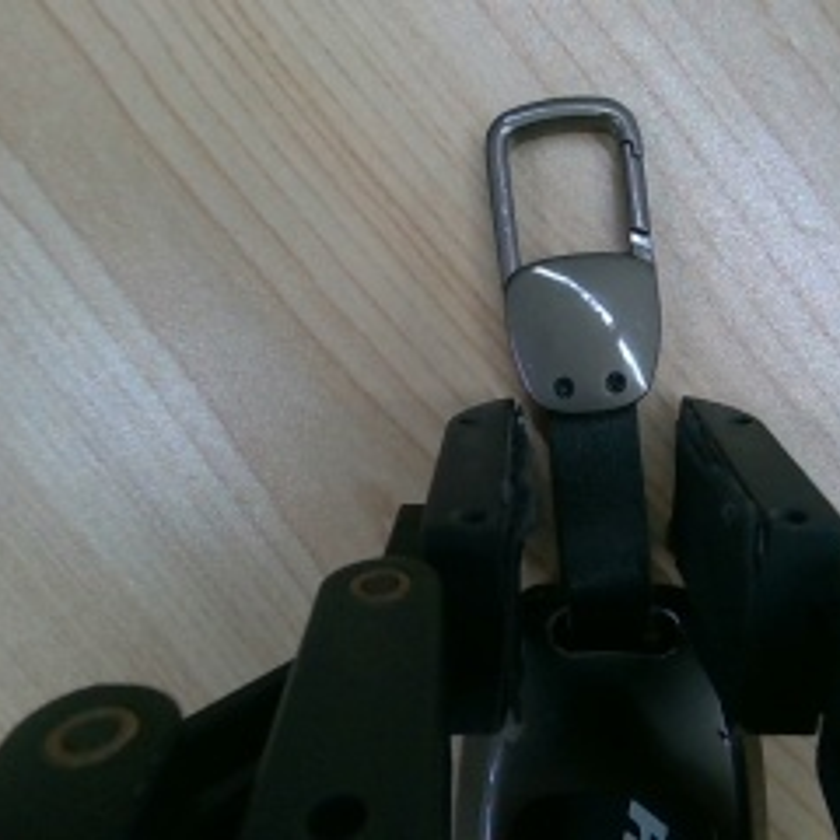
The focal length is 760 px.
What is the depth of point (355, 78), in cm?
10.8
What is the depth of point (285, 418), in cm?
11.2
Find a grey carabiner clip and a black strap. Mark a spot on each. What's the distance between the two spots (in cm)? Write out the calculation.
Grey carabiner clip: pixel (579, 295), depth ≈ 10.0 cm
Black strap: pixel (593, 439), depth ≈ 9.8 cm
Gap across the image ≈ 1.9 cm
Depth gap = 10.0 - 9.8 = 0.2 cm
Total distance = sqrt(gap across the image^2 + depth gap^2) = sqrt(1.9^2 + 0.2^2) = 1.9 cm
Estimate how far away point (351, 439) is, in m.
0.112
